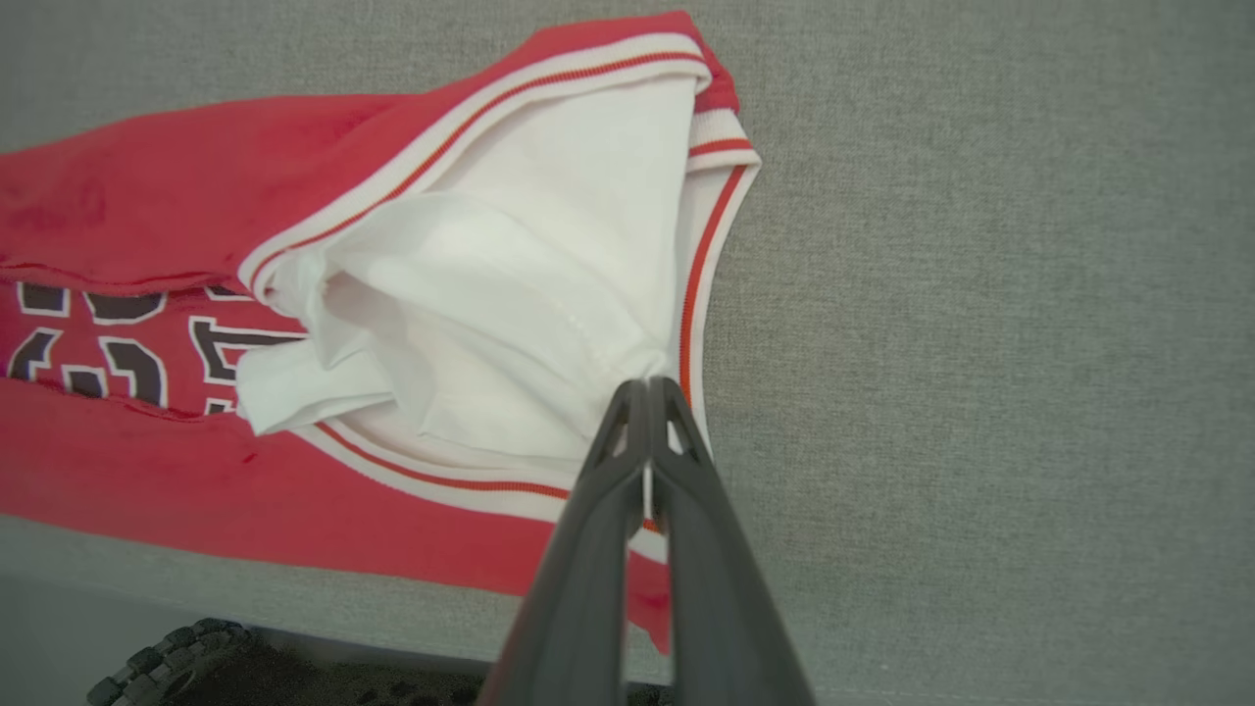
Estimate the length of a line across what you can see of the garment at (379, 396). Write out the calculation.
Actual size ≈ 16.7 cm
Opposite edges: (379, 96), (379, 572)
Size in pixels = 572 - 96 = 476 px
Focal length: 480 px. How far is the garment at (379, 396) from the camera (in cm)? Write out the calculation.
Distance from the camera = focal length * actual size / size in pixels = 480 * 16.7 / 476 = 16.8 cm
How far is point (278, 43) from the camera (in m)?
0.181
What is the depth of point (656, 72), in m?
0.136
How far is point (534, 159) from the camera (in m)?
0.143
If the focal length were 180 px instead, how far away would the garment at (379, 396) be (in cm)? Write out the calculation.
Distance from the camera = focal length * actual size / size in pixels = 180 * 16.7 / 476 = 6.3 cm
